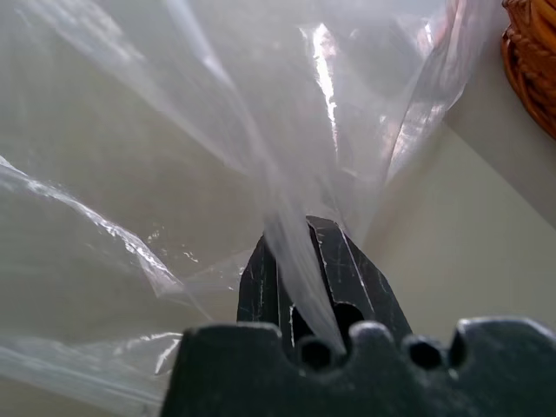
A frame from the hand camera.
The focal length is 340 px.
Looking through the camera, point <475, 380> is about 4.8 centimeters away.
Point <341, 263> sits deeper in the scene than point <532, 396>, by 2.8 centimeters.
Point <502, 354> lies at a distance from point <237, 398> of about 4.0 centimeters.
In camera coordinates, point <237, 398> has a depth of 4.8 centimeters.
